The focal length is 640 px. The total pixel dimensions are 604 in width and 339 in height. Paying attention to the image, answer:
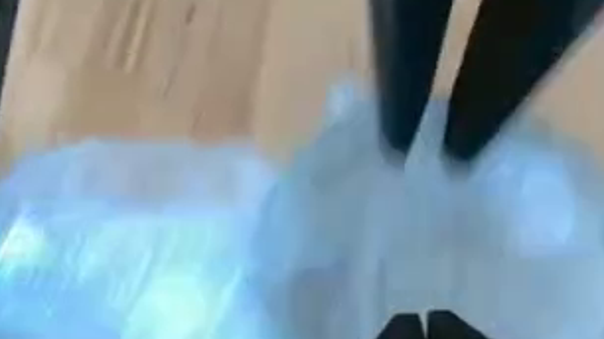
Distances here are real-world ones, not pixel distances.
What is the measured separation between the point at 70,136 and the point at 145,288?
0.066 m

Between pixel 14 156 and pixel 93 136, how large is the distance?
3.0 centimetres

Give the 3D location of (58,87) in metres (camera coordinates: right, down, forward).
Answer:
(-0.093, -0.031, 0.264)

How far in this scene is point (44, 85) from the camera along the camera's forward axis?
0.264 meters

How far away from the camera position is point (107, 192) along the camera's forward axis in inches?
9.86

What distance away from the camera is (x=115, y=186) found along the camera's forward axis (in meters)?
0.251

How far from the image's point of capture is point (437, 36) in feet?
0.430

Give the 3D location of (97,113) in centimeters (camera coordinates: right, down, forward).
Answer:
(-7.8, -2.1, 26.1)

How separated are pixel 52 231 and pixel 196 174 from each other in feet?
0.183

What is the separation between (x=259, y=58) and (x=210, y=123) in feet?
0.107

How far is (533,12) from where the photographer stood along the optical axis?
0.436 feet

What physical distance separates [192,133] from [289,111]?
0.038 m

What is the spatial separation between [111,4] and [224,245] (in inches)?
4.19

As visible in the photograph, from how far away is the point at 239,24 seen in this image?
26.7cm

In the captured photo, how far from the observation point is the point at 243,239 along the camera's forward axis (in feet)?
0.805

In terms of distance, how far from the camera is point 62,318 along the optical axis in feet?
0.787

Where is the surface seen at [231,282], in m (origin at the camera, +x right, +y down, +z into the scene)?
(-0.026, 0.043, 0.242)

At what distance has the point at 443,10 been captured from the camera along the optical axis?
129 millimetres
